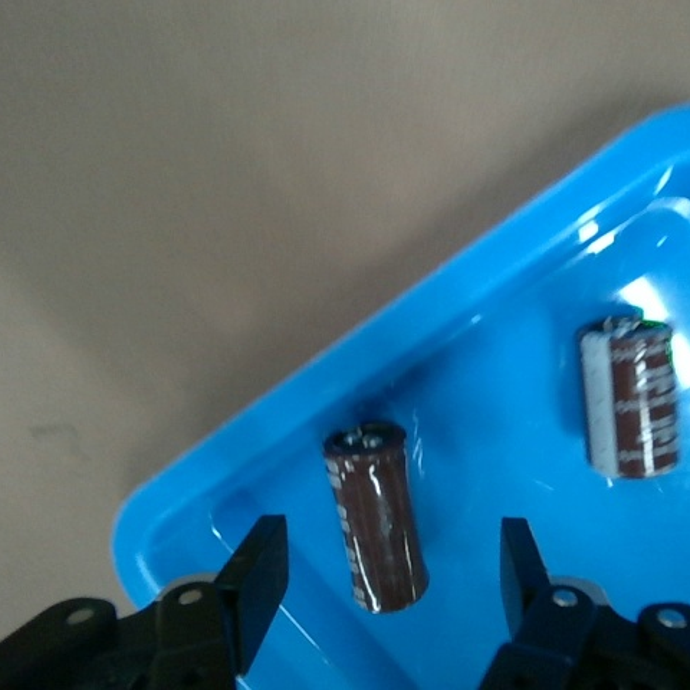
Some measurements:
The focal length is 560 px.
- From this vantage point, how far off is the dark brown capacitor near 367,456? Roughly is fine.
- Around 17 centimeters
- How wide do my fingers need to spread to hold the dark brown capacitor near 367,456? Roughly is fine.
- Around 2 centimeters
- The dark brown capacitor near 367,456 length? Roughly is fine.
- Around 6 centimeters
